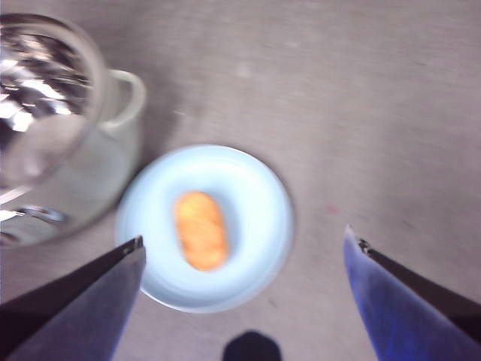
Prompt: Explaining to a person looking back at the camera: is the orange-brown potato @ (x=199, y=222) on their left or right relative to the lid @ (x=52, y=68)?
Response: left

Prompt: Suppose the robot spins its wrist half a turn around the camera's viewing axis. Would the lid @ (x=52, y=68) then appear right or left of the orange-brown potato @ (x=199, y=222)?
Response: right

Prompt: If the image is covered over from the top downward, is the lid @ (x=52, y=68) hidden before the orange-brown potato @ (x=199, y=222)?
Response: yes

